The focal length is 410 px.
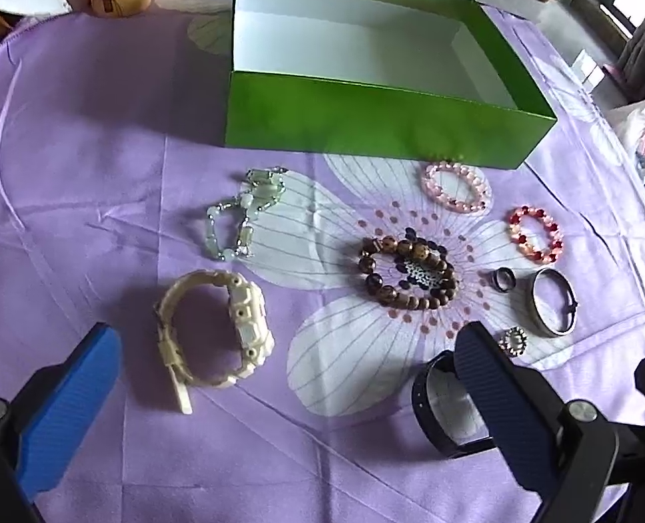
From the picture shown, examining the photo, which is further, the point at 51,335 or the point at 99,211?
the point at 99,211

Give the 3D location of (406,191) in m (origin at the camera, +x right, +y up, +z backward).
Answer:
(0.066, 0.053, -0.312)

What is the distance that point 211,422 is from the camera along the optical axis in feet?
0.672

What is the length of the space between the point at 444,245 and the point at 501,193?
0.313 ft

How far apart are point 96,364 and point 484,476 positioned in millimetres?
239

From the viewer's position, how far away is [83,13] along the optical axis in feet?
1.051

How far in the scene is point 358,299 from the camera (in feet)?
0.856

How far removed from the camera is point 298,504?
196 millimetres

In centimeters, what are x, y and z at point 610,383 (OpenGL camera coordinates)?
(25.1, -11.5, -28.1)

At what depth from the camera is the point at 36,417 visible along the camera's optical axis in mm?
65

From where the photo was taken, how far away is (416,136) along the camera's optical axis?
30.0cm

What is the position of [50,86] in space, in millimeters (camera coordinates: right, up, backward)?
(-232, 144, -269)

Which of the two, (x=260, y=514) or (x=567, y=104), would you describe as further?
(x=567, y=104)

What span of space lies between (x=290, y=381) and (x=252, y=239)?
0.093 metres

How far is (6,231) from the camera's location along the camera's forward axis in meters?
0.211

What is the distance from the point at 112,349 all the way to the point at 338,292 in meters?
0.171

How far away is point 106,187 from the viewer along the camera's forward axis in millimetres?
246

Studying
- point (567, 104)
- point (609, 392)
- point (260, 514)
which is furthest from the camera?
point (567, 104)

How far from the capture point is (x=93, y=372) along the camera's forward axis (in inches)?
3.62

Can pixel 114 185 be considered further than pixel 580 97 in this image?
No

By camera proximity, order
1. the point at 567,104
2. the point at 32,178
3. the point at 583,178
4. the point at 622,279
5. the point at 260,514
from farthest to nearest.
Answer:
the point at 567,104, the point at 583,178, the point at 622,279, the point at 32,178, the point at 260,514

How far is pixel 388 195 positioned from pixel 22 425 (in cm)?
28.1

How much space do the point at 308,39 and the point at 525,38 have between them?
40.7 cm
